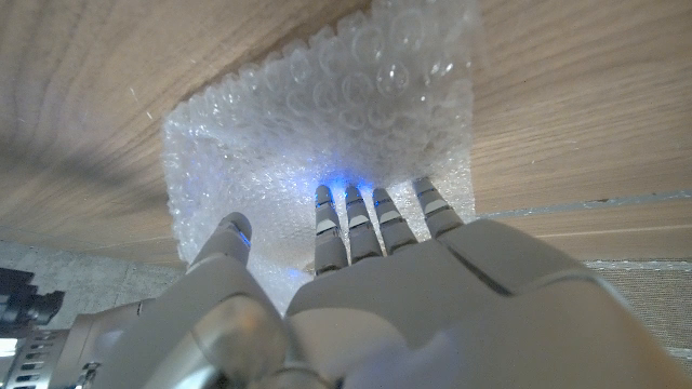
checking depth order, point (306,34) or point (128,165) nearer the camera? point (306,34)
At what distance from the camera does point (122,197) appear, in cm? approximately 25.2 cm
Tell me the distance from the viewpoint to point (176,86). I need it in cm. approximately 11.7 cm
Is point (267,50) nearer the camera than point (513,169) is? yes
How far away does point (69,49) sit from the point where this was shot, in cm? approximately 10.3 cm
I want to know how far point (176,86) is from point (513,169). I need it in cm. approximately 20.3 cm
